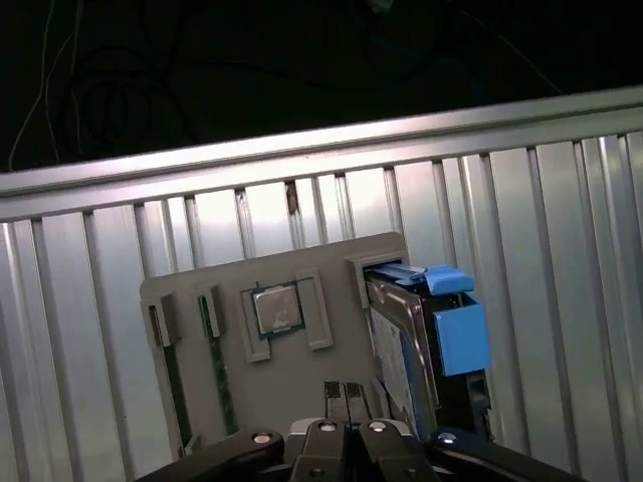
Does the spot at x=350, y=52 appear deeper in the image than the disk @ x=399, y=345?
Yes.
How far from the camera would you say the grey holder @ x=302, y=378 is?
12.1 in.
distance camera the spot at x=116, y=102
42.6 in.
